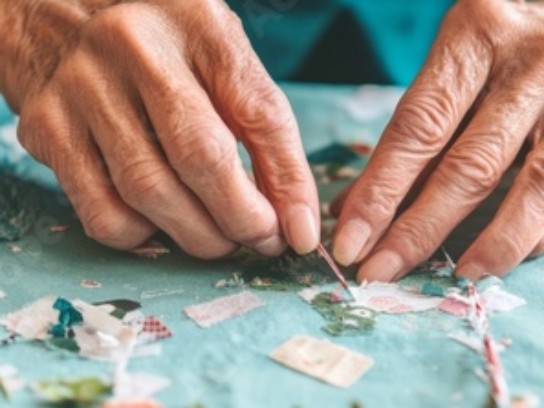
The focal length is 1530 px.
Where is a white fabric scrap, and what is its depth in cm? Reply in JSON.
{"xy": [323, 359], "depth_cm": 44.4}
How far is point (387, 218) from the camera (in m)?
0.511
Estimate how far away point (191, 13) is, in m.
0.517
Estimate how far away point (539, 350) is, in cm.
44.8
